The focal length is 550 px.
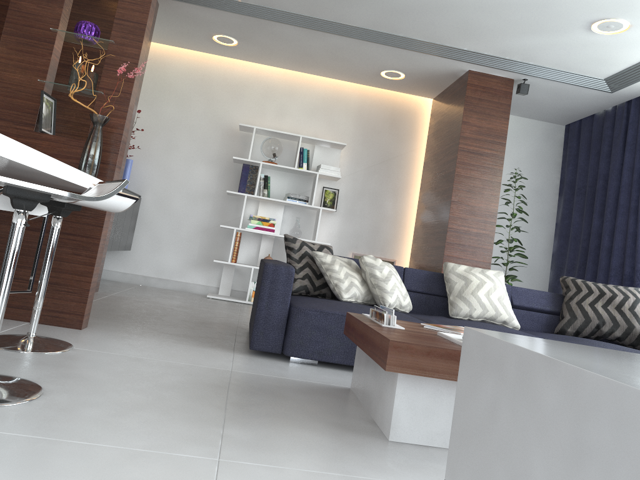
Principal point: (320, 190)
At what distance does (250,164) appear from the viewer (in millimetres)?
5892

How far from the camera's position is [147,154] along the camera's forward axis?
590cm

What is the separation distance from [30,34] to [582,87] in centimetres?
461

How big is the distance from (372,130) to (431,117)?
0.68 m

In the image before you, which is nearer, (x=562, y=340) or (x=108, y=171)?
(x=108, y=171)

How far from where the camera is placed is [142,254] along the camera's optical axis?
5.79 m

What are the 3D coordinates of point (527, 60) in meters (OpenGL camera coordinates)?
(1.81, 1.13, -4.80)

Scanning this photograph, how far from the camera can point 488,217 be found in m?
5.10

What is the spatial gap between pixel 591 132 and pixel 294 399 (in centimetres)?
502

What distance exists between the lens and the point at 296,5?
449 centimetres

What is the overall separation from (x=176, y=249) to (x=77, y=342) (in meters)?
3.31

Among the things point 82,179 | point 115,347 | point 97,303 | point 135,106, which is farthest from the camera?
point 135,106

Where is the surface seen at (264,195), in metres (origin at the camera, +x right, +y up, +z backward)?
(-0.58, -0.05, -5.80)

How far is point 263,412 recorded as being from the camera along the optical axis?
1.94m

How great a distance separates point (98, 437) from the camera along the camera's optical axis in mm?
1462

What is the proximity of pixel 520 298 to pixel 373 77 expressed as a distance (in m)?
2.84

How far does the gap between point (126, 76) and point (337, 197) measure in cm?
339

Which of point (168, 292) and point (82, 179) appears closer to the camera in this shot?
point (82, 179)

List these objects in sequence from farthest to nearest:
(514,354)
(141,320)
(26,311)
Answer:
(141,320)
(26,311)
(514,354)

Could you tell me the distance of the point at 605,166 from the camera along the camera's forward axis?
5548mm

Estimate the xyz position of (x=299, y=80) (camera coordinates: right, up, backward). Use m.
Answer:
(-0.24, 1.23, -6.20)

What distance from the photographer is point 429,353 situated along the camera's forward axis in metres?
1.80

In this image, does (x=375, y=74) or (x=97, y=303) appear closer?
(x=97, y=303)
